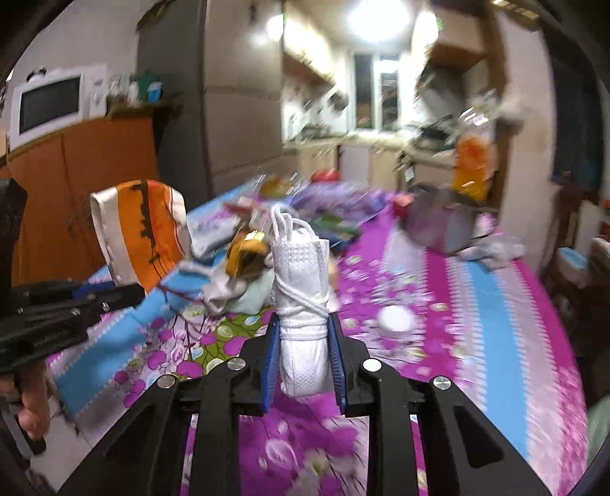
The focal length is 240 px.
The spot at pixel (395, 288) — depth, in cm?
It's about 27.1 cm away.
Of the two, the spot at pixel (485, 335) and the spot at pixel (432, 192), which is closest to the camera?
the spot at pixel (485, 335)
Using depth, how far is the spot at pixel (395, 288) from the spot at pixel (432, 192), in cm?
Best guess: 24.3 cm.
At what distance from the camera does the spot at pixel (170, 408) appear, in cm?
I'd estimate 5.2 cm.
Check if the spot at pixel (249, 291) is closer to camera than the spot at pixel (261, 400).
No
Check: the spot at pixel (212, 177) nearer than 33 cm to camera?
No
